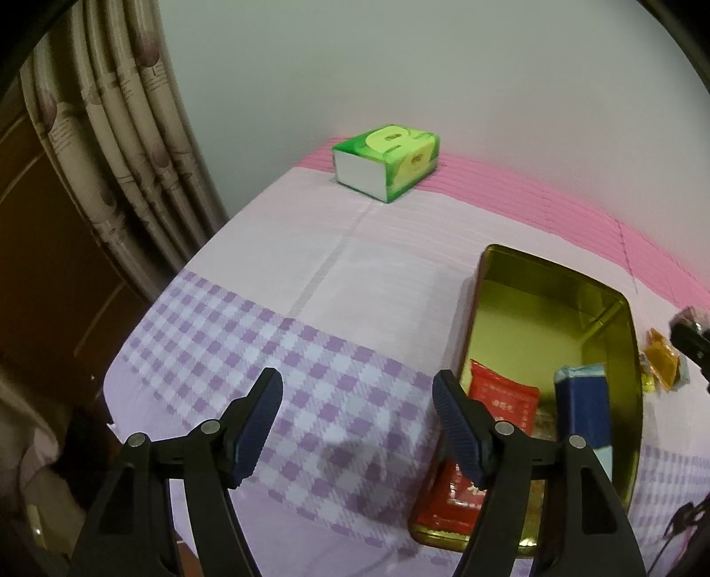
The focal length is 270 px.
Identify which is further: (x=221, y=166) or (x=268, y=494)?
(x=221, y=166)

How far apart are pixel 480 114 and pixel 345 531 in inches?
21.14

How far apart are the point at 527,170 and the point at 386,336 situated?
39.0 centimetres

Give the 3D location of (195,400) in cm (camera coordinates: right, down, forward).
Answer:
(-13.9, 8.6, 19.6)

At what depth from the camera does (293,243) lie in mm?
297

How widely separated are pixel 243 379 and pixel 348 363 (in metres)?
0.088

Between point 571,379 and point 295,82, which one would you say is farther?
point 295,82

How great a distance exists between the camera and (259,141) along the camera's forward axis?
22.50 inches

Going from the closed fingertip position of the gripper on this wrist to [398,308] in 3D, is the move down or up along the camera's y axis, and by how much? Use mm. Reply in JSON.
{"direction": "up", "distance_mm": 28}

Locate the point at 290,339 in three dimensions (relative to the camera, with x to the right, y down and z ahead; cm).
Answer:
(-5.5, 3.2, 22.6)

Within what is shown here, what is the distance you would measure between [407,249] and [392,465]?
0.677ft

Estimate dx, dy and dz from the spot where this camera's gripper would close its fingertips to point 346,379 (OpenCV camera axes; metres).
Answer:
(-0.007, 0.025, 0.071)

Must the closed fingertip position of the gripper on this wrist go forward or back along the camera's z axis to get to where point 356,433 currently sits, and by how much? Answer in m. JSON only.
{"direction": "forward", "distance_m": 0.046}

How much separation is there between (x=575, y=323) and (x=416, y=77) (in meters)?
0.424

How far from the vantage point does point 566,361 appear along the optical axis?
19.0cm

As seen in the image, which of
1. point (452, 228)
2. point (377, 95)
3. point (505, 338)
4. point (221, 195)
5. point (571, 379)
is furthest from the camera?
point (221, 195)

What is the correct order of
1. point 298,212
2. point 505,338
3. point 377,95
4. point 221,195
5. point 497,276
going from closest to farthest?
point 505,338 → point 497,276 → point 298,212 → point 377,95 → point 221,195

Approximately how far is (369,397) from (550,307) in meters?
0.199

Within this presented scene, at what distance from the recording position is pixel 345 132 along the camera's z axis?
1.550 ft

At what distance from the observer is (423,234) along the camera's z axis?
11.48 inches

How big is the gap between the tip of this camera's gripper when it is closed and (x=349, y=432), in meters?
0.074

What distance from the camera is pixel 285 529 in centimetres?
13.6

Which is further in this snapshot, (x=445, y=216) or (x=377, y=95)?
(x=377, y=95)

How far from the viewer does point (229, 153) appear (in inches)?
25.43

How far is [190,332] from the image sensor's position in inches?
9.29

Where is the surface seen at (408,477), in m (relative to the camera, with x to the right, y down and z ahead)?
(0.035, 0.120, 0.156)

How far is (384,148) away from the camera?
0.300 meters
